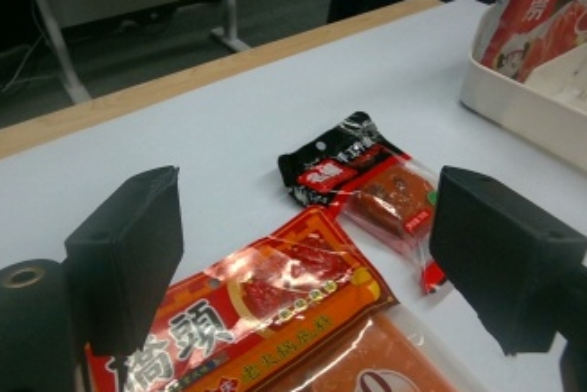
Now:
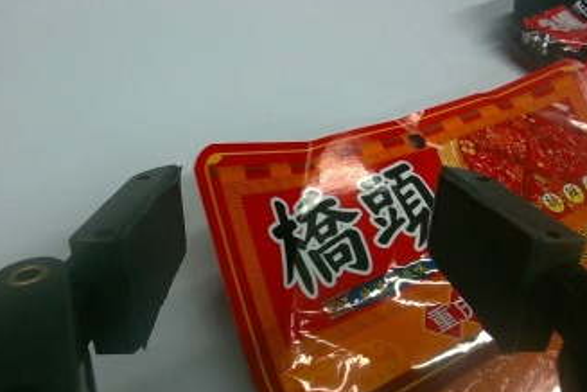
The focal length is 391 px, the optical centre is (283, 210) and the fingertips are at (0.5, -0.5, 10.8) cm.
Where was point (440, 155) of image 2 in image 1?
[228, 289]
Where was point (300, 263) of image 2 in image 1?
[129, 381]
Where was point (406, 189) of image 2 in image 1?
[201, 318]
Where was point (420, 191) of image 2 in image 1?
[211, 317]
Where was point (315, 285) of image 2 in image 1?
out of view
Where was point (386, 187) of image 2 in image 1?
[188, 320]
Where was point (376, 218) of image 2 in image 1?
[179, 342]
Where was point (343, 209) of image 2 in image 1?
[158, 341]
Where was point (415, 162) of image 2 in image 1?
[211, 298]
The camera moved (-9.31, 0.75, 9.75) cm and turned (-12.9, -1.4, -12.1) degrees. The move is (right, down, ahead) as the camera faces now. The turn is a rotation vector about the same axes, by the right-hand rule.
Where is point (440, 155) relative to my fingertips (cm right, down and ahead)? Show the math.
In image 1: (228, 289)
Lens distortion: small
Without the rotation = (228, 289) rotated by (12.9, 1.4, 12.1) degrees = (233, 188)
Disparity in x = 233 - 440 = -207 px
Pixels from centre = 233 - 283 = -50 px
Depth = (focal length × move right - pixels from centre × move ahead) / disparity = (391 × (-9.31) - (-50) × 9.75) / (-207) = (-3640.21 - (-487.5)) / (-207) = -3152.71 / (-207) = 15.2 cm
Right of the camera = (x - centre x) × depth / focal length = (440 - 283) × 15.2 / 391 = 6.1 cm
Down from the camera = (y - centre y) × depth / focal length = (155 - 210) × 15.2 / 391 = -2.1 cm
Offset = (right, down, depth) - fingertips = (6.1, -2.1, 15.2) - (0.5, -0.5, 10.8) = (5.6, -1.6, 4.4) cm
Between the fingers? no
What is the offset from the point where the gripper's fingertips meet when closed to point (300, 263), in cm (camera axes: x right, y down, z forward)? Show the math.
In image 1: (129, 381)
Lens distortion: small
Without the rotation = (129, 381) rotated by (12.9, 1.4, 12.1) degrees = (127, 252)
Disparity in x = 127 - 300 = -173 px
Pixels from centre = 127 - 283 = -156 px
Depth = (focal length × move right - pixels from centre × move ahead) / disparity = (391 × (-9.31) - (-156) × 9.75) / (-173) = (-3640.21 - (-1521)) / (-173) = -2119.21 / (-173) = 12.2 cm
Right of the camera = (x - centre x) × depth / focal length = (300 - 283) × 12.2 / 391 = 0.5 cm
Down from the camera = (y - centre y) × depth / focal length = (263 - 210) × 12.2 / 391 = 1.7 cm
Offset = (right, down, depth) - fingertips = (0.5, 1.7, 12.2) - (0.5, -0.5, 10.8) = (0.0, 2.2, 1.4) cm
Between the fingers? no
